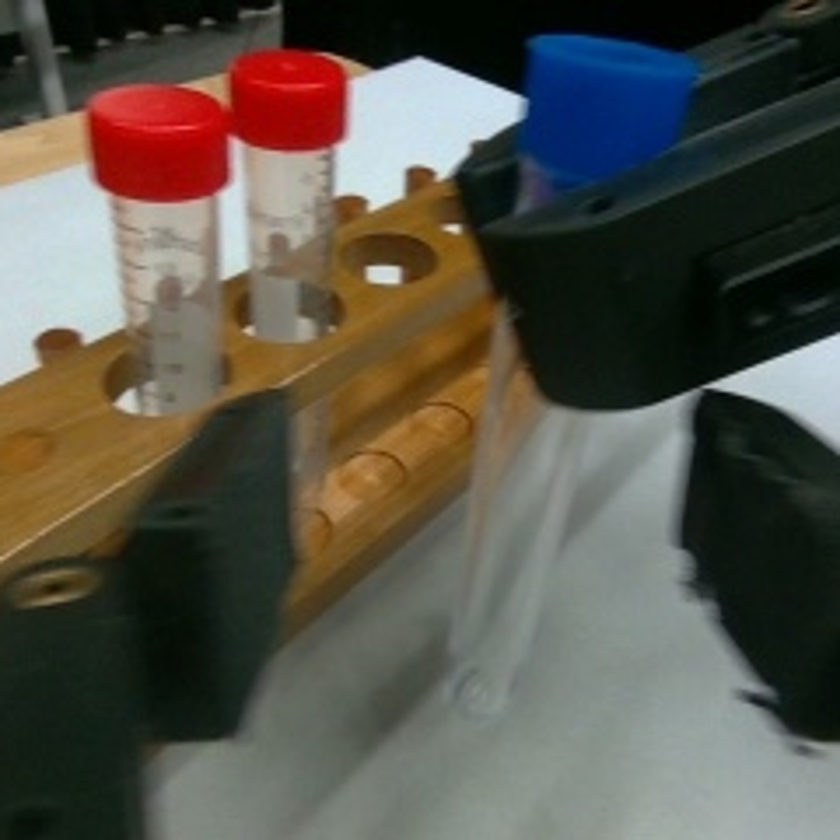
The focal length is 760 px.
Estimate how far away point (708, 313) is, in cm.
7.7
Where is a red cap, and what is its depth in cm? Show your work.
Location: (159, 124)
Edge pixels: (92, 143), (225, 143)
Size in the image = 225 - 92 = 133 px
Real size ≈ 1.9 cm
Distance = focal length × real size / size in the image = 760 × 1.9 / 133 = 10.9 cm
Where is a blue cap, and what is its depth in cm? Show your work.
Location: (607, 89)
Edge pixels: (531, 108), (681, 119)
Size in the image = √((681 - 531)² + (119 - 108)²) = 150 px
Real size ≈ 1.5 cm
Distance = focal length × real size / size in the image = 760 × 1.5 / 150 = 7.6 cm
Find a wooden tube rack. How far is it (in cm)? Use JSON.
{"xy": [15, 477], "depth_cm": 11.8}
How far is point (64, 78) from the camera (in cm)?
192.4
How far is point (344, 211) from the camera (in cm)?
21.3
